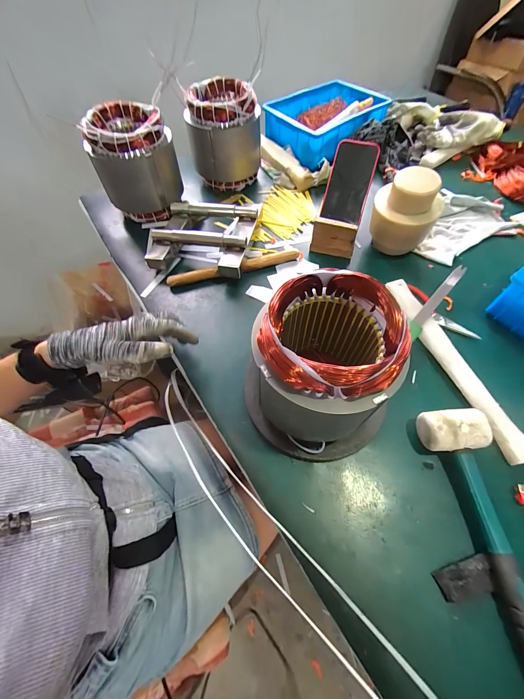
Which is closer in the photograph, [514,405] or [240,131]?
[514,405]

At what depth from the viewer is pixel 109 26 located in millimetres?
758

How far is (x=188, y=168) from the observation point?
633 mm

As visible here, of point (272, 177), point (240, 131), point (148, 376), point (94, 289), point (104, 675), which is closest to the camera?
point (104, 675)

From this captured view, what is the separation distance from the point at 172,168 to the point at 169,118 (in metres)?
0.085

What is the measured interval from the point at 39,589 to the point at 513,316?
0.641 metres

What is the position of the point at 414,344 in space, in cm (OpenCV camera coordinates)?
(23.6, -0.8, 43.2)

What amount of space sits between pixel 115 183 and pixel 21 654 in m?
0.617

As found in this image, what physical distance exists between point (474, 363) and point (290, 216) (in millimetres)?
446

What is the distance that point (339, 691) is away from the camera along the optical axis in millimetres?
750

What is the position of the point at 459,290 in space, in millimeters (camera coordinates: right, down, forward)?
(352, -105, 498)

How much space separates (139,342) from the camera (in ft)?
1.137

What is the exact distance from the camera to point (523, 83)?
1.220 m

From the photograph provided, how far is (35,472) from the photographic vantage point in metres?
0.240

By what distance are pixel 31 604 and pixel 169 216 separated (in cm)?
60.4

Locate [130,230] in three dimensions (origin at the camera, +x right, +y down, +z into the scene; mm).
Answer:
(-278, -252, 590)

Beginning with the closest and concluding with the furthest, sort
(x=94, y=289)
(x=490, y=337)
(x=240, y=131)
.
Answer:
(x=490, y=337) → (x=240, y=131) → (x=94, y=289)

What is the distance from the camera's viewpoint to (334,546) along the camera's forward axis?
31.5cm

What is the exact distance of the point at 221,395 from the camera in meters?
0.412

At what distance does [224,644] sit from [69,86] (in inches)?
67.43

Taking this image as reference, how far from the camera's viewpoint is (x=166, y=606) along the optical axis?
389mm

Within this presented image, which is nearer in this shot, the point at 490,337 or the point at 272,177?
the point at 490,337

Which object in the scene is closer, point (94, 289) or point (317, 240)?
point (317, 240)
